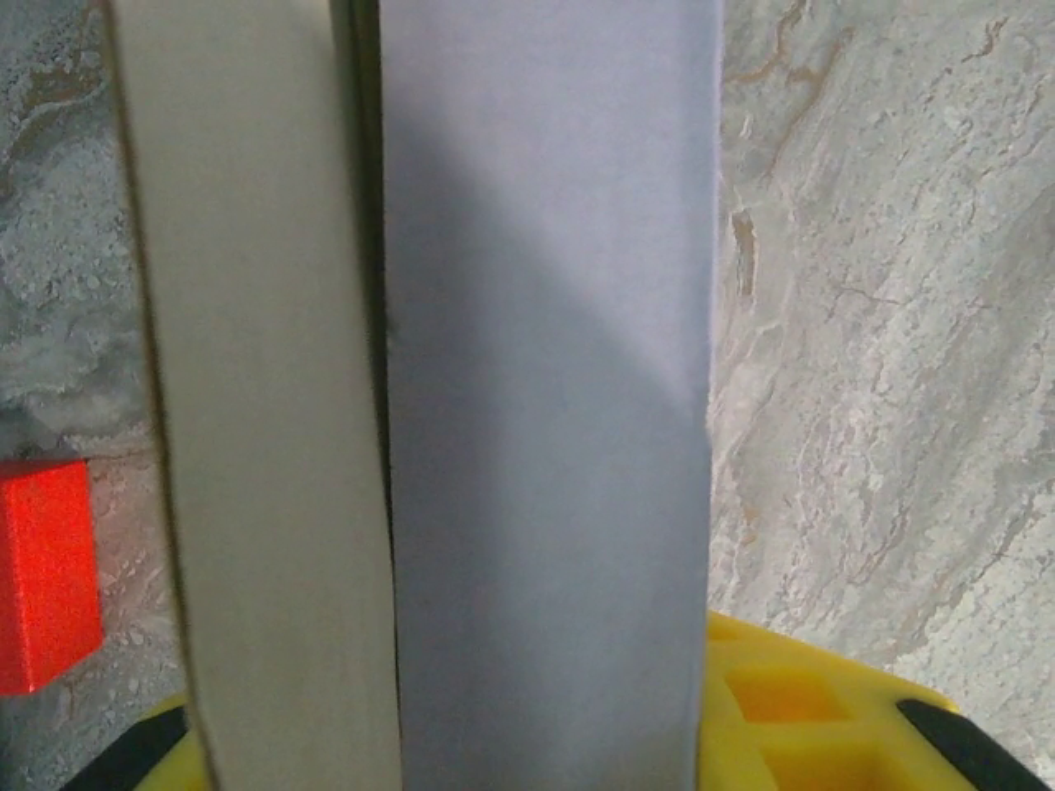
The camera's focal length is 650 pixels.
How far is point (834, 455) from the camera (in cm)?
19.3
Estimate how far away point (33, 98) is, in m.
0.190
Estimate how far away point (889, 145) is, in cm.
18.5
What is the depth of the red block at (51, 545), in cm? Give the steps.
Physical size ~ 6.1 cm
Edge pixels: (51, 463), (51, 679)
Size in pixels = 679 - 463 = 216 px
Depth = focal length * physical size / size in pixels = 650 * 6.1 / 216 = 18.4 cm
